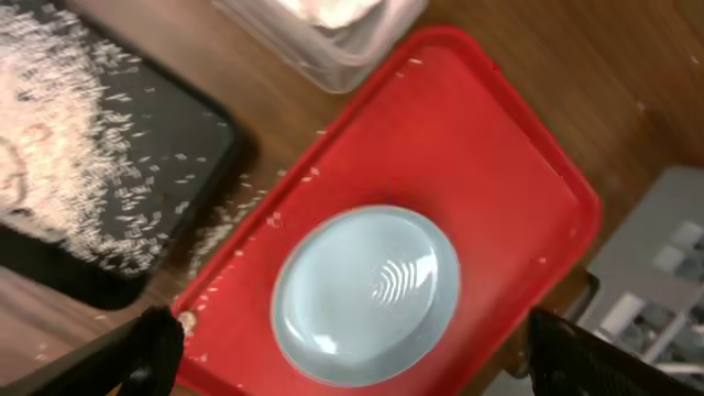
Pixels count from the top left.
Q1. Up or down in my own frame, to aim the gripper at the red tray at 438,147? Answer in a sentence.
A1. To aim directly at the red tray at 438,147, the end effector must shift, in its own frame, down.

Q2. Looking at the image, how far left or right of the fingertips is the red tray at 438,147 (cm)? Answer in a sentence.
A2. Taken left-right from the claw, the red tray at 438,147 is located 8.4 centimeters right.

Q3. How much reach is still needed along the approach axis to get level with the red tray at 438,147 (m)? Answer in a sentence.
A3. The forward offset of the red tray at 438,147 from the gripper's fingertips along the tool axis is 0.264 meters.

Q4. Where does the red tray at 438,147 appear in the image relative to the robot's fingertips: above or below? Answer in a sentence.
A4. The red tray at 438,147 appears above the robot's fingertips in the image.

